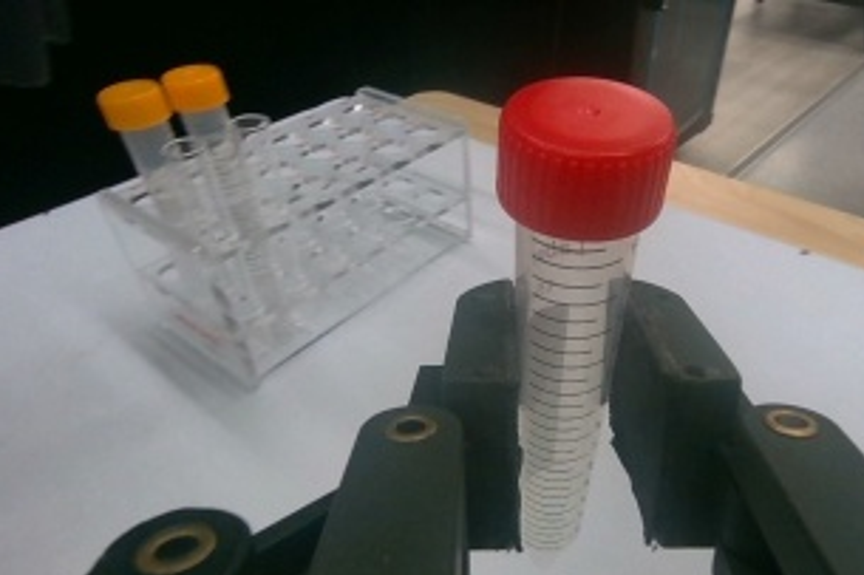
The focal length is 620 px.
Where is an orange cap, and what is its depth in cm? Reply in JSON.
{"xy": [131, 103], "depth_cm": 21.7}
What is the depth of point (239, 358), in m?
0.27
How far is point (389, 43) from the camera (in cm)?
111.7
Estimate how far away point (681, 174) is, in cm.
47.3
